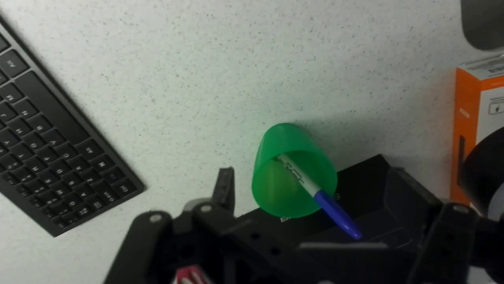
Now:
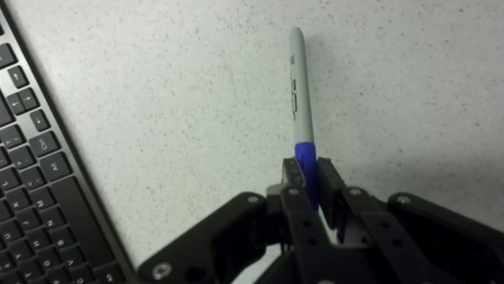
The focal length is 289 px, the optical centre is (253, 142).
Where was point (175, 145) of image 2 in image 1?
[116, 33]
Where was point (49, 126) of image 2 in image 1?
out of view
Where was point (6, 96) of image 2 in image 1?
out of view
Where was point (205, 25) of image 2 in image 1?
out of view
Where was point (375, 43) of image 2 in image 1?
out of view
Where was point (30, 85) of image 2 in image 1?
out of view
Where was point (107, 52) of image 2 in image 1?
out of view
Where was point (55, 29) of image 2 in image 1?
out of view
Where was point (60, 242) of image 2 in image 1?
[39, 128]
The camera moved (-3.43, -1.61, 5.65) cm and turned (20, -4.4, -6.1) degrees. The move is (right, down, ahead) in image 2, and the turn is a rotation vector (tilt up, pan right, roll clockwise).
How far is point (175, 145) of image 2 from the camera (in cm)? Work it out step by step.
In image 1: (116, 33)
Lens distortion: small
Without the rotation = (116, 33) rotated by (-20, 4.4, 6.1) degrees = (157, 129)
Shift in x = 157 - 175 = -18 px
Pixels from centre = 157 - 253 = -96 px
Depth = (focal length * move right - pixels from centre * move ahead) / shift = (289 * (-3.43) - (-96) * 5.65) / (-18) = (-991.27 - (-542.4)) / (-18) = -448.87 / (-18) = 24.9 cm
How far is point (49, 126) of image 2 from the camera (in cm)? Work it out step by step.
In image 1: out of view, so can't triangulate
Depth by eye ~ 23.6 cm
